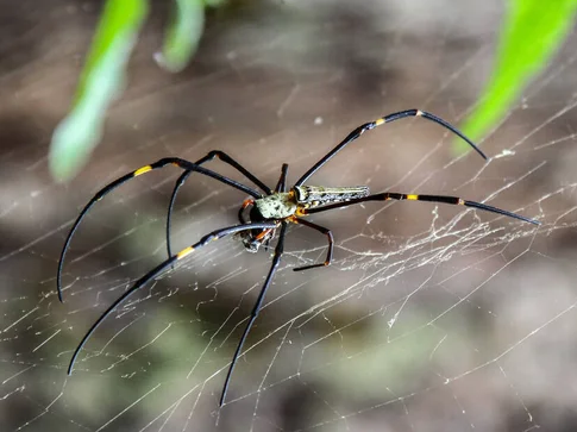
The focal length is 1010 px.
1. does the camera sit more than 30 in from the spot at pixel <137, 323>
no
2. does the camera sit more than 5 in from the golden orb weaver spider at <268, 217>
yes
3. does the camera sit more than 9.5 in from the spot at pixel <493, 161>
yes
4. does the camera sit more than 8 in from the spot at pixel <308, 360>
yes
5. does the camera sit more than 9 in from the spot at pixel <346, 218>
yes
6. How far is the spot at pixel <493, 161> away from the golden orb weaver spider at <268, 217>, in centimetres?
11
